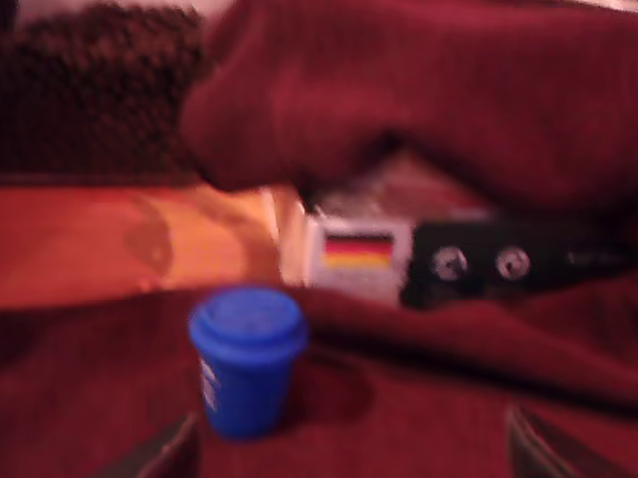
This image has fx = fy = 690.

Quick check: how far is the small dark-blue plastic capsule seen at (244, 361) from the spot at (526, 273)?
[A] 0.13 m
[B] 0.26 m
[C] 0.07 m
[A]
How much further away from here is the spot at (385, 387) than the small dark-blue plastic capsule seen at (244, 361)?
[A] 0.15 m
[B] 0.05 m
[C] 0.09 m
[B]
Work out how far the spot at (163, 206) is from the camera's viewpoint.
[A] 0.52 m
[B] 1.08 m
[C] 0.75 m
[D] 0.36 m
[D]
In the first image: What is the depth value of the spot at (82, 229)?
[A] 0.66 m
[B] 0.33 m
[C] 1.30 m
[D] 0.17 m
[B]
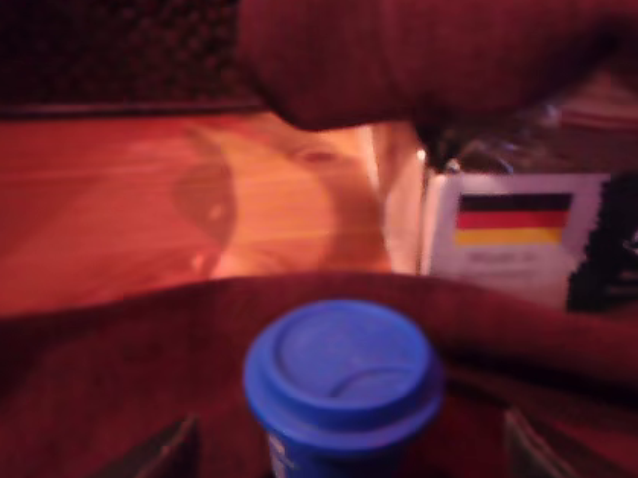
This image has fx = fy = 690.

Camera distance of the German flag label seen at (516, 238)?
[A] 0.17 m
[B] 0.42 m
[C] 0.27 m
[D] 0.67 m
[A]
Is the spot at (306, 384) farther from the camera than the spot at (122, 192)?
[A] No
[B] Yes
[A]
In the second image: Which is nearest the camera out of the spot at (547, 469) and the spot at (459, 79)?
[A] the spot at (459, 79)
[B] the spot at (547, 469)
[B]
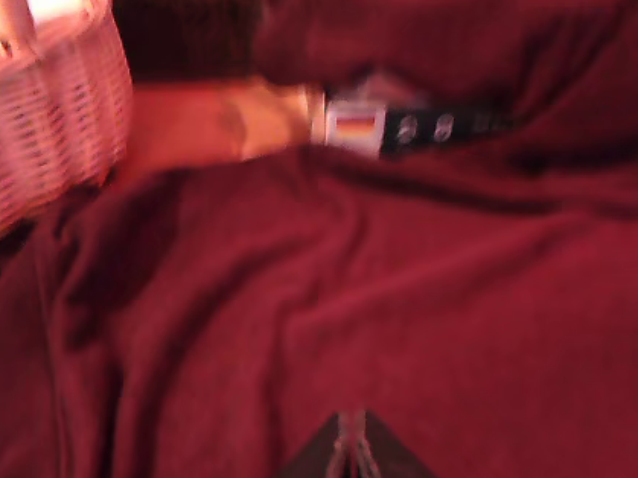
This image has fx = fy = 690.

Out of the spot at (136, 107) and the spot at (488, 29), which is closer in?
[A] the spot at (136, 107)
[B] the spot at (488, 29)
[B]
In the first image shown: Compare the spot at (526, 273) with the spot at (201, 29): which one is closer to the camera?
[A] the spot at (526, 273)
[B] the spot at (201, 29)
[A]
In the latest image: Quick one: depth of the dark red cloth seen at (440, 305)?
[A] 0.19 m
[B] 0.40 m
[B]
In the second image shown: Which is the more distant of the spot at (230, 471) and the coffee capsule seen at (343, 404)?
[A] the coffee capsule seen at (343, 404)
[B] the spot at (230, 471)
[B]
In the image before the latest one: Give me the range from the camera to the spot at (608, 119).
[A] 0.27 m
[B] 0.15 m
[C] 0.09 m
[B]
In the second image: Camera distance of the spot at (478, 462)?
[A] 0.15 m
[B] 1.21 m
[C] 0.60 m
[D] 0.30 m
[A]
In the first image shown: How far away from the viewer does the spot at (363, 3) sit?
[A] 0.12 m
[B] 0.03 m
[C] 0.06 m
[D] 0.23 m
[D]
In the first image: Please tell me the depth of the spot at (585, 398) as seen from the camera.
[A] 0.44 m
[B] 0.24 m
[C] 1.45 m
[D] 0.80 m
[B]
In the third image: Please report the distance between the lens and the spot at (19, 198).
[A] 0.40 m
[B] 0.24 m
[A]
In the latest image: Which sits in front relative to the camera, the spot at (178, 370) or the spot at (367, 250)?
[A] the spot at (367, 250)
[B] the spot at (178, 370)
[B]
